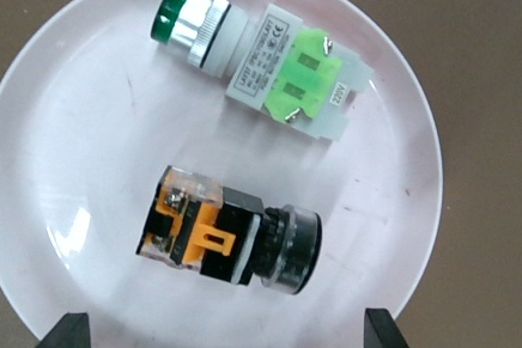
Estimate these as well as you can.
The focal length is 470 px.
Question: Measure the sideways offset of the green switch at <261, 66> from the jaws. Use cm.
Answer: 1.1 centimetres right

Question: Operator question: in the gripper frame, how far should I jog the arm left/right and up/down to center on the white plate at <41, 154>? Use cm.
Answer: 8.0 centimetres left; 5.6 centimetres up

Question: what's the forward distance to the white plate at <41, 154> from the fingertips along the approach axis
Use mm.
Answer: 32 millimetres

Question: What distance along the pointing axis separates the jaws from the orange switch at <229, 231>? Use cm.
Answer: 0.9 centimetres

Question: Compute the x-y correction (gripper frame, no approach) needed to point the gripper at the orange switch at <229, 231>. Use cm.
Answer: 0.1 centimetres left; 3.0 centimetres up

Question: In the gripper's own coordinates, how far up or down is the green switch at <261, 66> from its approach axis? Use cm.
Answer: 9.0 centimetres up

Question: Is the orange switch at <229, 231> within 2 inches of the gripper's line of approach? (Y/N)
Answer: Y

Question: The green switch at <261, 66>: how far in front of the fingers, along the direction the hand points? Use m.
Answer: 0.012 metres

